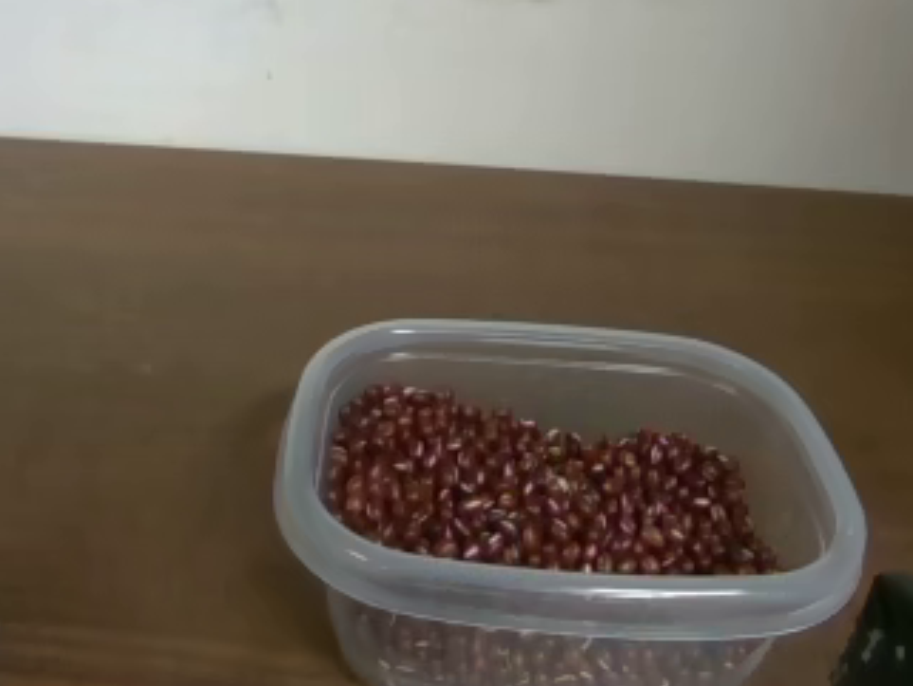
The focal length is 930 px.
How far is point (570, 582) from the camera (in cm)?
22.5
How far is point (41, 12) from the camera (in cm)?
58.7
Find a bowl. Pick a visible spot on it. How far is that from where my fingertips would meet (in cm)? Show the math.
Where the fingertips would meet: pixel (414, 611), depth ≈ 9.5 cm
Bowl: pixel (496, 639), depth ≈ 24.4 cm
Ahead = object depth - fingertip depth = 24.4 - 9.5 = 14.9 cm
Right of the fingertips ≈ 2.1 cm
Down from the fingertips ≈ 6.2 cm
Distance = √(ahead² + right² + down²) = √(14.9² + 2.1² + 6.2²) = 16.3 cm
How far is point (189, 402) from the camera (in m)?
0.39
